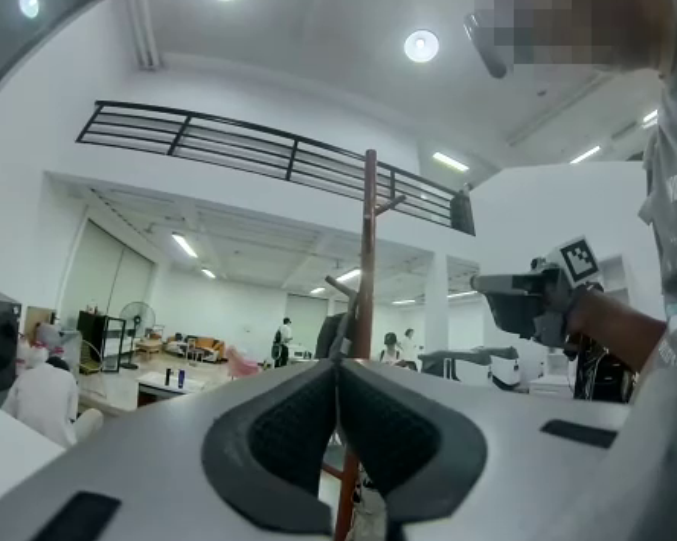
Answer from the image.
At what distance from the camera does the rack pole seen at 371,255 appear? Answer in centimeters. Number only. 52.1
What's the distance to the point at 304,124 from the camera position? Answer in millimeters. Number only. 3055
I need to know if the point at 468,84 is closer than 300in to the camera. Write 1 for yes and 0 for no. 1
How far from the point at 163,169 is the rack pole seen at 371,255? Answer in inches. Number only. 107.6
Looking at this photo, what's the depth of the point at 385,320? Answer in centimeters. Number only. 760.2
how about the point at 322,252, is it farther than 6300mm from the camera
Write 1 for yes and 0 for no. 0
